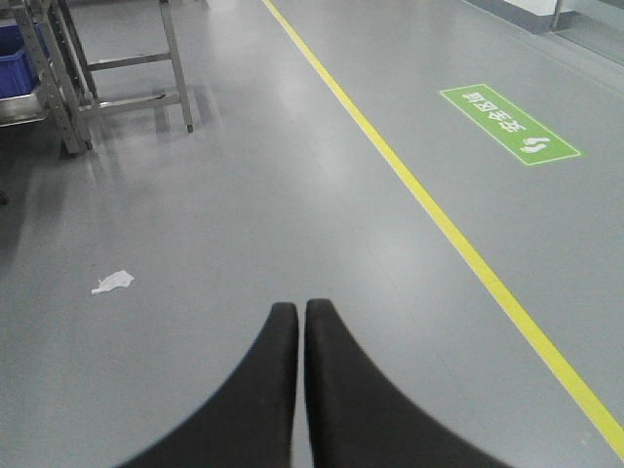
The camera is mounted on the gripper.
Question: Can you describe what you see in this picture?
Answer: I see a shiny grey floor with a yellow line running across it, a green floor sign with white markings on the right, a small white scrap on the left, a metal rack at the upper left, and dark gripper tips at the bottom.

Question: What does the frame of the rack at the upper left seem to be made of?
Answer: Metal

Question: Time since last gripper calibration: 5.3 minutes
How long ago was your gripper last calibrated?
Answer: My gripper was last calibrated 5.3 minutes ago.

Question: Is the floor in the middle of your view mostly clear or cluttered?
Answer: Mostly clear

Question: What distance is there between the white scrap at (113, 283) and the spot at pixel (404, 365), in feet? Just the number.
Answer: 3.0

